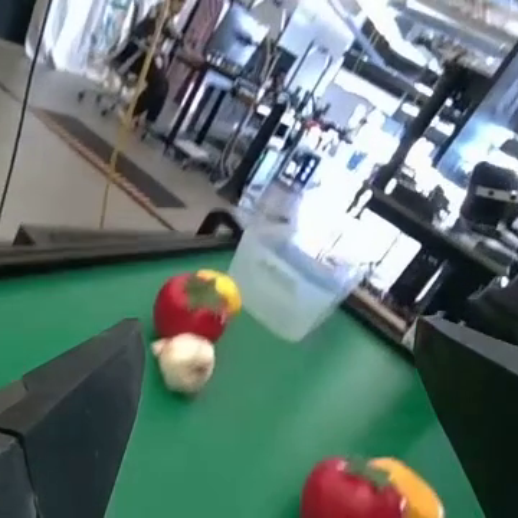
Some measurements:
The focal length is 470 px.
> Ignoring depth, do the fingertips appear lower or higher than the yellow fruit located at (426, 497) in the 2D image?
In the 2D image, the fingertips appear higher than the yellow fruit located at (426, 497).
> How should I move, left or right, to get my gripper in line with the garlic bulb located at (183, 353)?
Left!
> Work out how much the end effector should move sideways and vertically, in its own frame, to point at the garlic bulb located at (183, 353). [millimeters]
It's 51mm left and 138mm down in the gripper's frame.
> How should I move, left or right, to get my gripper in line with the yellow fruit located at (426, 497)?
Right!
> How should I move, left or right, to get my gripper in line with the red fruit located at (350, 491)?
Right!
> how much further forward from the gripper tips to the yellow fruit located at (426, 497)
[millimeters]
That'd be 176mm.
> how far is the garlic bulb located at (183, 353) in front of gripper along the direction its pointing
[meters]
Looks like 0.228m.
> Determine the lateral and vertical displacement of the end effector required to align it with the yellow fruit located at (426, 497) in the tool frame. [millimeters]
You'd move 137mm right and 233mm down.
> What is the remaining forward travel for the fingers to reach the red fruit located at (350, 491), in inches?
Close to 5.3in.
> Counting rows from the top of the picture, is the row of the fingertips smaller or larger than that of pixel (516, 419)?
The row number is smaller for the fingertips.
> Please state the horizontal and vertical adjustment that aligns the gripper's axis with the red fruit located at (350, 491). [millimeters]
To line the gripper up with the red fruit located at (350, 491) in its own frame, it should move 64mm right and 184mm down.
